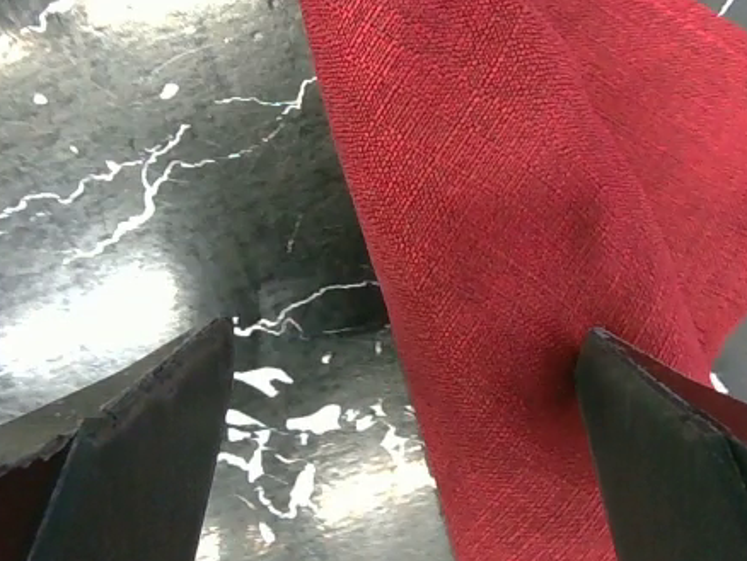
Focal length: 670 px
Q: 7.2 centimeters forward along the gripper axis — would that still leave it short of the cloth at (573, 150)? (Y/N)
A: N
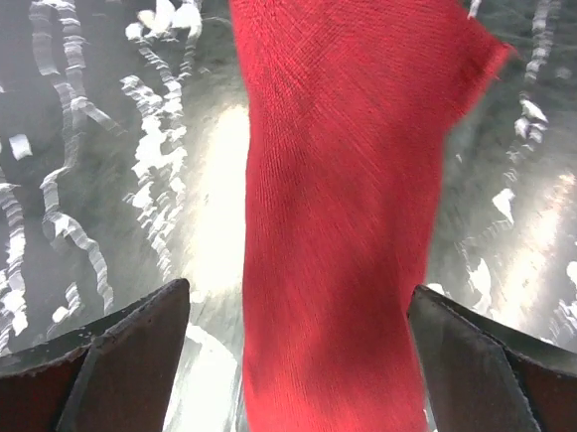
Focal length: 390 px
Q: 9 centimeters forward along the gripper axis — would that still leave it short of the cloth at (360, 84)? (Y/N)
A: N
